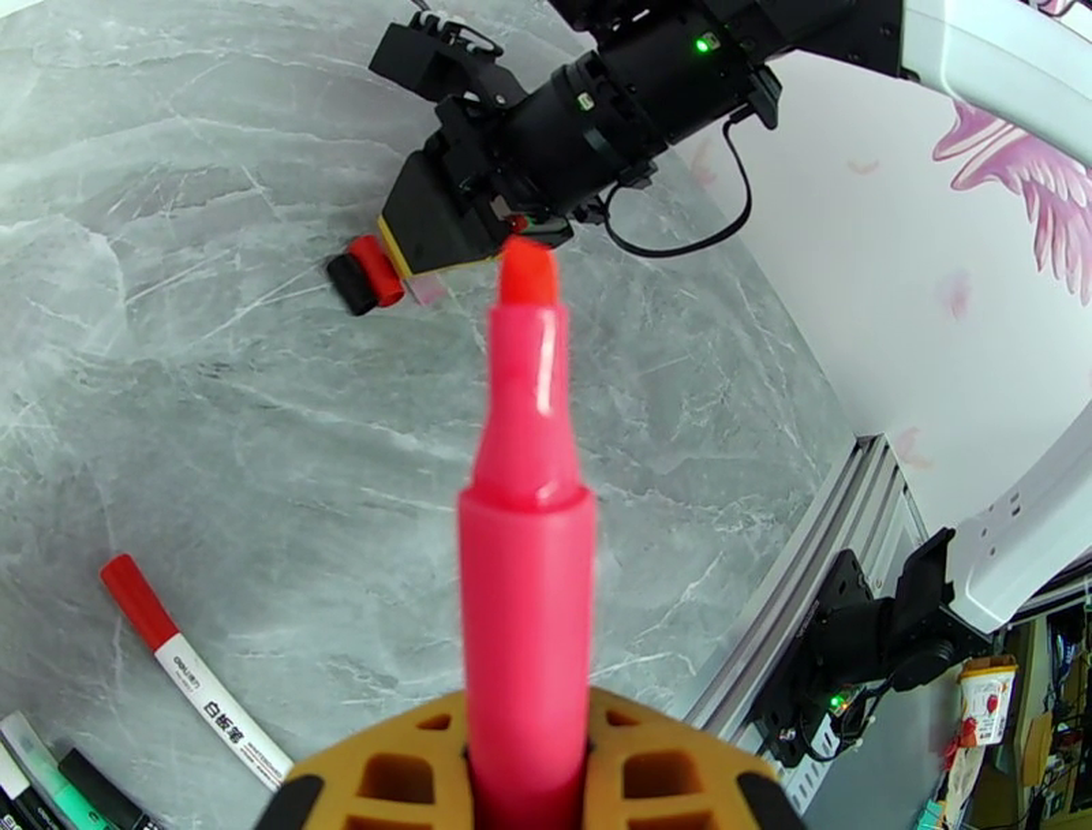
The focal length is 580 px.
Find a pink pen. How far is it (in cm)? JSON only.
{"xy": [524, 505], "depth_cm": 5.4}
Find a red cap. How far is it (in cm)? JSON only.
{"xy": [123, 578], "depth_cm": 16.9}
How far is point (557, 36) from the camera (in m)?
0.525
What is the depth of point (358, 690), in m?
0.216
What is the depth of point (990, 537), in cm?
24.7
